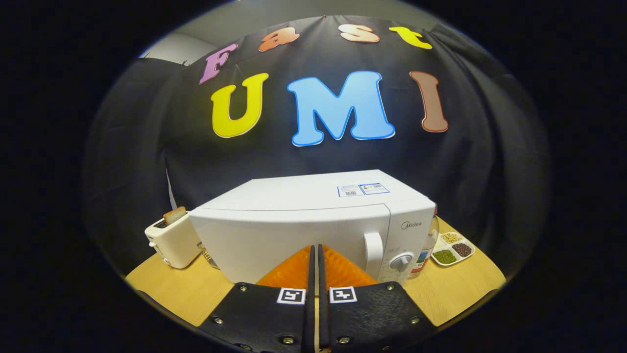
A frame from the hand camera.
Would you say the surface at (276, 250) or the surface at (347, 144) is farther from the camera?
A) the surface at (276, 250)
B) the surface at (347, 144)
B)
For this image, determine the depth of the surface at (207, 208).
A) 13.3 centimetres
B) 22.3 centimetres
C) 7.9 centimetres
D) 37.4 centimetres
B)
How much distance separates the camera from the surface at (252, 130)?
A) 20.3 centimetres
B) 93.4 centimetres
C) 56.1 centimetres
D) 33.7 centimetres
C)
Which has more distance from the camera: the surface at (375, 216) or the surface at (325, 196)?
A) the surface at (325, 196)
B) the surface at (375, 216)
A)
What depth would a depth sensor at the camera report for the surface at (236, 259)?
A) 21.6 centimetres
B) 71.4 centimetres
C) 47.9 centimetres
D) 32.1 centimetres
A)
